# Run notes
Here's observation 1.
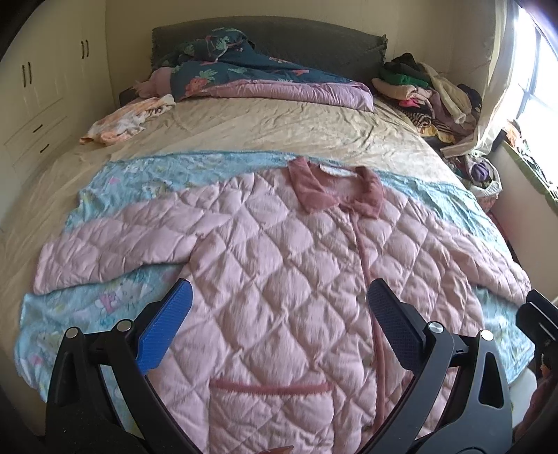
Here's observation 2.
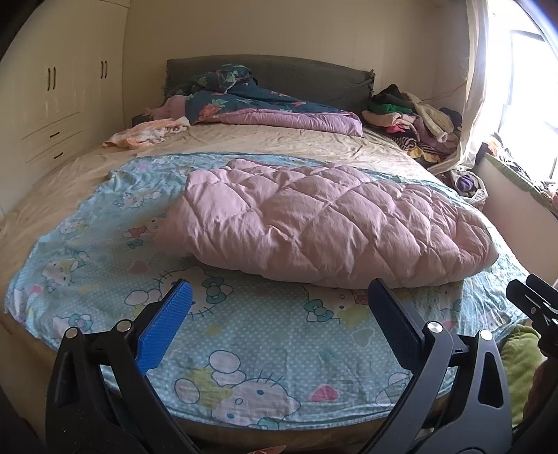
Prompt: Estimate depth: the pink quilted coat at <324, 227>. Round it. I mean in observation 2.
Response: Around 0.25 m.

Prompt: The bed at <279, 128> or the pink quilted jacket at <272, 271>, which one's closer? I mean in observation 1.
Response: The pink quilted jacket is closest.

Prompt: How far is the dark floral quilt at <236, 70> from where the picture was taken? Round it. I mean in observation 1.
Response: It's about 1.00 m away.

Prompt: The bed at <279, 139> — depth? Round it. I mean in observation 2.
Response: Roughly 0.98 m.

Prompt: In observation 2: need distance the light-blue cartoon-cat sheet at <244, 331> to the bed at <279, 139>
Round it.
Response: approx 0.92 m

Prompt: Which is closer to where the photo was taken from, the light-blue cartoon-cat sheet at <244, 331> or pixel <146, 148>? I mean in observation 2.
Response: It's the light-blue cartoon-cat sheet at <244, 331>.

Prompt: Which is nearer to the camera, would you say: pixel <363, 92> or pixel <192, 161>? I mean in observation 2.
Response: I'd say pixel <192, 161>.

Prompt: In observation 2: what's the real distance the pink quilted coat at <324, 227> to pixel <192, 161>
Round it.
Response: Straight line: 0.56 m.

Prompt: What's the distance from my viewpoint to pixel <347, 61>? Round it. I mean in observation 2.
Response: Somewhere near 1.78 m.

